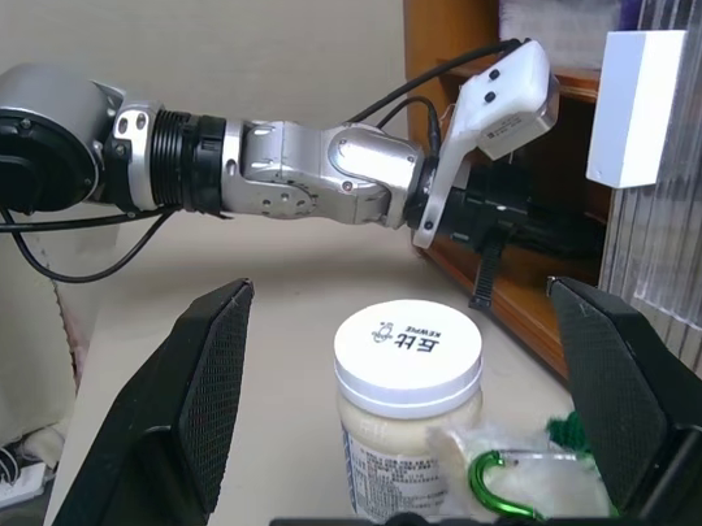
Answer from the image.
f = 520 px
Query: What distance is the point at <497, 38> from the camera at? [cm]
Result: 36.1
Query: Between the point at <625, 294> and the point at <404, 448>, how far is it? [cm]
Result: 12.4
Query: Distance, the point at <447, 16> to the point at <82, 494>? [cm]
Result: 36.2
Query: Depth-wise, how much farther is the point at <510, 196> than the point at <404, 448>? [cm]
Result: 11.7
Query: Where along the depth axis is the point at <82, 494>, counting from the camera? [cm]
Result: 6.1
